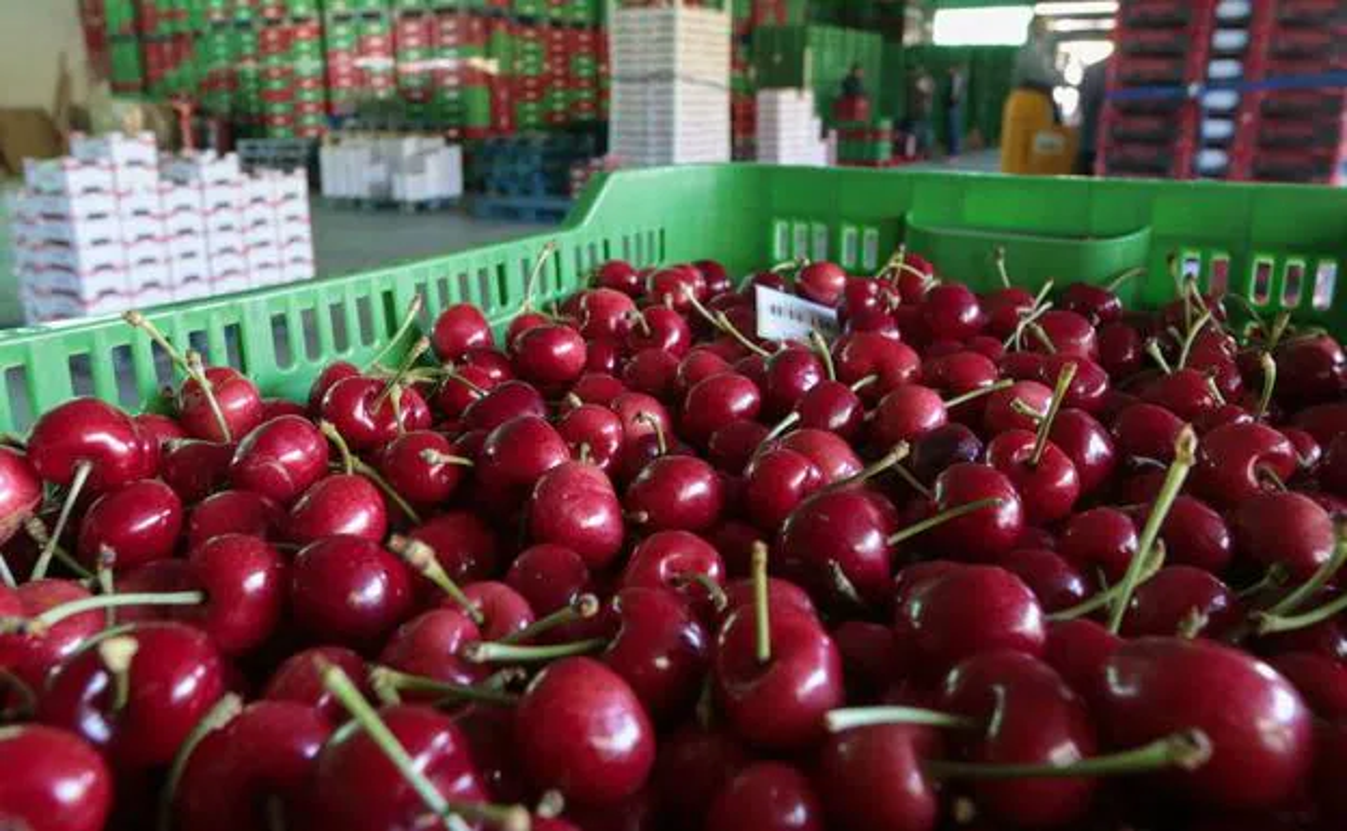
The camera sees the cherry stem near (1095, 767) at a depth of 24.7cm.
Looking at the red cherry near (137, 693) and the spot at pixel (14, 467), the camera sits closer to the red cherry near (137, 693).
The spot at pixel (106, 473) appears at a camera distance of 35.0cm.
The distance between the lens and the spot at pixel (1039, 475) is 35.1cm.
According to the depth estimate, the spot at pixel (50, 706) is 26.2cm from the camera.
